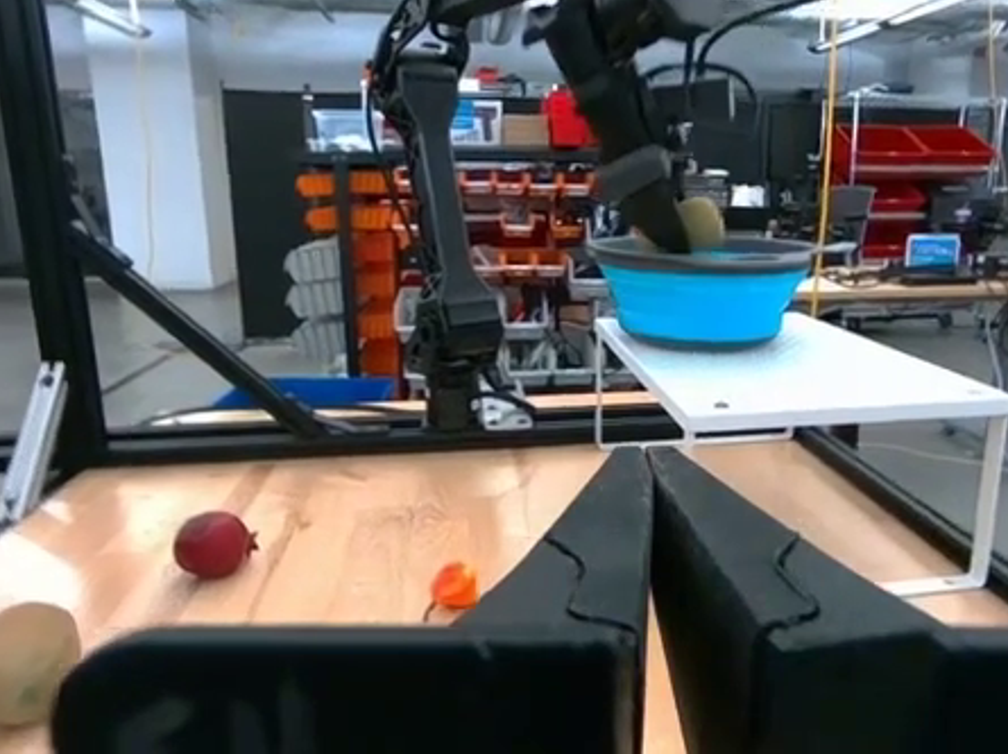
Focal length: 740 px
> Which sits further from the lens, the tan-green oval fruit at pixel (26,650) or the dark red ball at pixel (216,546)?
the dark red ball
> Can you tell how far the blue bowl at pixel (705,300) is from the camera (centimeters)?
about 56.1 centimeters
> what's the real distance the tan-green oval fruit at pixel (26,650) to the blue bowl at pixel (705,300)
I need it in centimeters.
about 46.8 centimeters
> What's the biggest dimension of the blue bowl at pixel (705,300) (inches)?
about 5.7 inches
